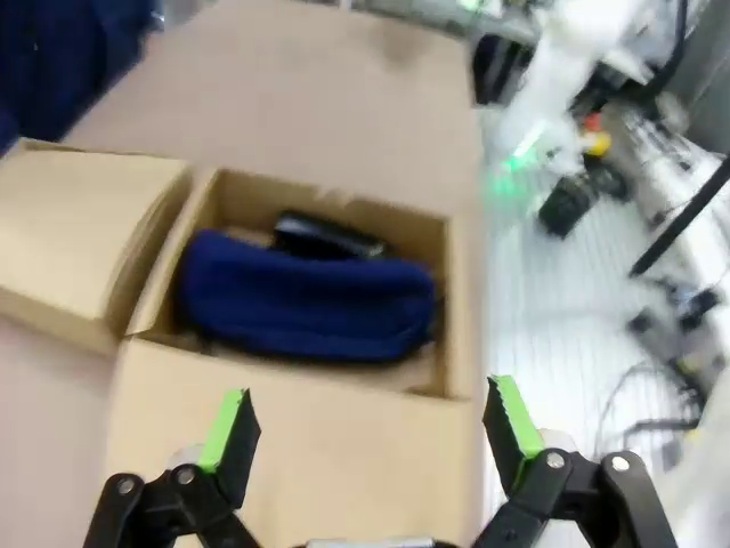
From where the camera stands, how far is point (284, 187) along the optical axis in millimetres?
366

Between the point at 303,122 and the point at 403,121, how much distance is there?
0.489ft

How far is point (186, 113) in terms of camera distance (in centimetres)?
51.0

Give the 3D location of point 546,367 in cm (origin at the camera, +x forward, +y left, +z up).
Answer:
(55.1, -26.3, -12.5)

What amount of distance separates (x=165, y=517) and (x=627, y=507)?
10.8cm

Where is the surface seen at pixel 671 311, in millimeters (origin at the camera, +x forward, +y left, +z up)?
(671, -615, -62)

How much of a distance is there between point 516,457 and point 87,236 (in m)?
0.330

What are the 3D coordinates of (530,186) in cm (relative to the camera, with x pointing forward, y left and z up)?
(79.3, -34.2, 19.2)

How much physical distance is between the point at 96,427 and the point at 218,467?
0.918ft

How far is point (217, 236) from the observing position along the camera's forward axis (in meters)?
0.309

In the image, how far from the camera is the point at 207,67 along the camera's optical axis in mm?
584

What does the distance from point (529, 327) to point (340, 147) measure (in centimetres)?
37.7

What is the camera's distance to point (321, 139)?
1.719ft

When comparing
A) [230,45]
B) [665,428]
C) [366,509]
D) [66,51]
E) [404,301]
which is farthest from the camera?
[230,45]

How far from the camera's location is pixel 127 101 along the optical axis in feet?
1.669

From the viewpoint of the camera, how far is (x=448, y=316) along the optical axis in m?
0.318

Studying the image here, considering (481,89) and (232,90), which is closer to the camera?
(232,90)

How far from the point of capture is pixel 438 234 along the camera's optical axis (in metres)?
0.381

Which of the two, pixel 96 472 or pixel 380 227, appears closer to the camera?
pixel 96 472

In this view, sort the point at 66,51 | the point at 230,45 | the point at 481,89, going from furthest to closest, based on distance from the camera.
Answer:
the point at 481,89 → the point at 230,45 → the point at 66,51

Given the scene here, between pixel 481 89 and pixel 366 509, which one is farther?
pixel 481 89

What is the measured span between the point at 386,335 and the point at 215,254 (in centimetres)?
15.2

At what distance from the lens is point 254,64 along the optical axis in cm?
61.1
